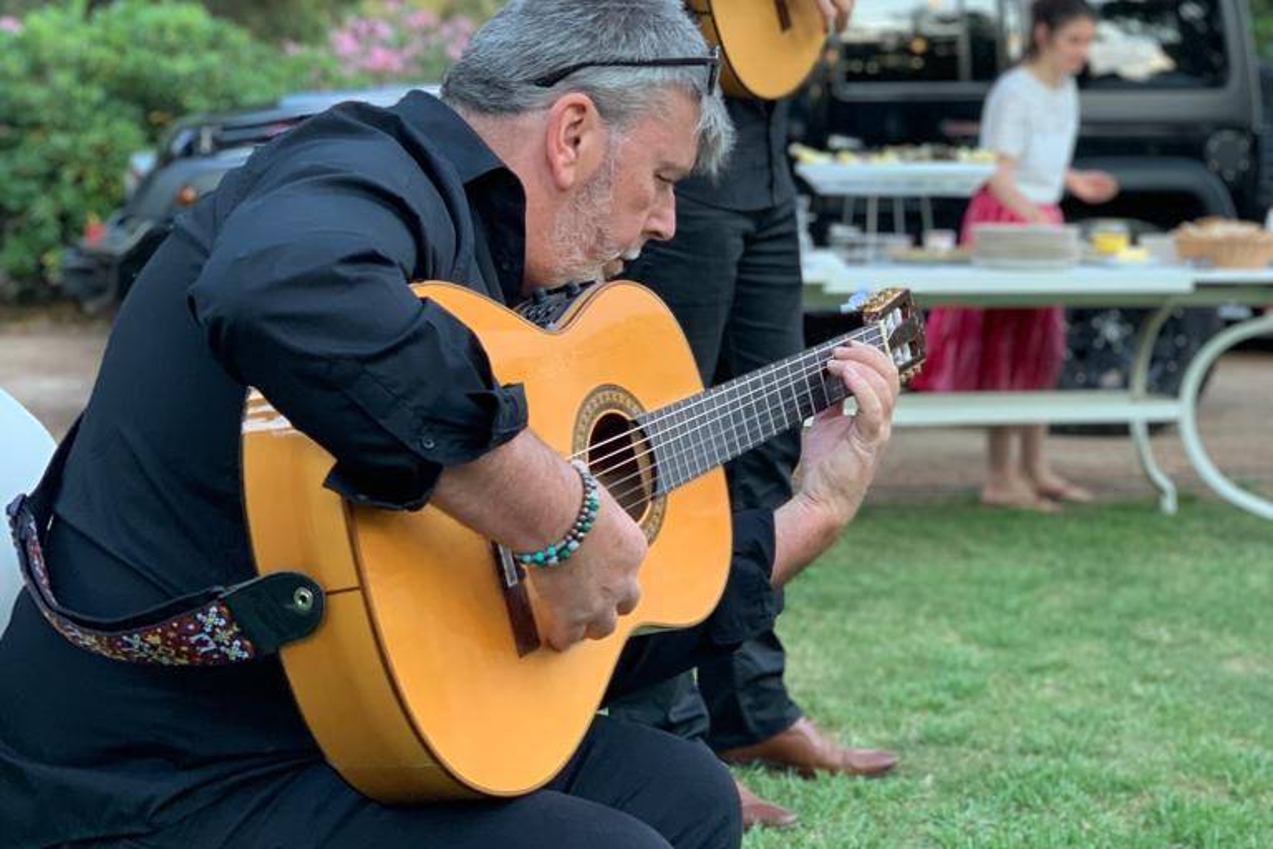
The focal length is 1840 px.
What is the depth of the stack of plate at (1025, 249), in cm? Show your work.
Opposite edges: (969, 246), (1082, 246)
True size ≈ 36.7 cm
Size in the image = 1082 − 969 = 113 px
Distance from the camera = focal length × true size / size in the image = 1840 × 36.7 / 113 = 597.6 cm
